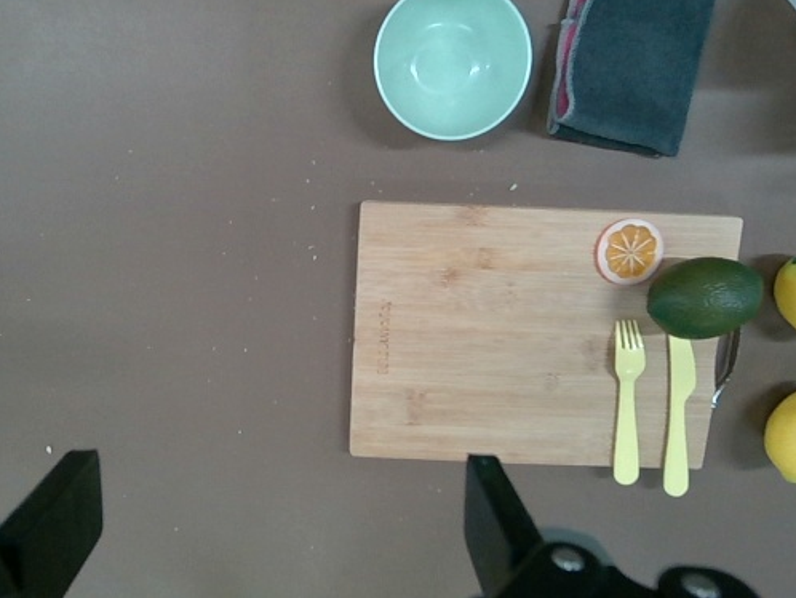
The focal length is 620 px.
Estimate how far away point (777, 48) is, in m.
0.506
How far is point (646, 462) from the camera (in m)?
0.566
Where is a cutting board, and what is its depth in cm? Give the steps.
Position in the image: (488, 309)
Edges: (539, 462), (550, 210)
Size in pixels = sqrt((550 - 539)**2 + (462 - 210)**2) = 252 px
True size ~ 23.4 cm
Depth = focal length * true size / size in pixels = 620 * 23.4 / 252 = 57.6 cm
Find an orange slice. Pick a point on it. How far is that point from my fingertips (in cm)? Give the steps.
Where the fingertips would meet: at (289, 469), depth ~ 16.4 cm
Orange slice: at (630, 248), depth ~ 52.3 cm
Forward = object depth - fingertip depth = 52.3 - 16.4 = 35.9 cm
Right of the fingertips ~ 26.6 cm
Down from the fingertips ~ -5.6 cm
Distance = sqrt(forward**2 + right**2 + down**2) = sqrt(35.9**2 + 26.6**2 + (-5.6)**2) = 45.0 cm
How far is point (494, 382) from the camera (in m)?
0.554
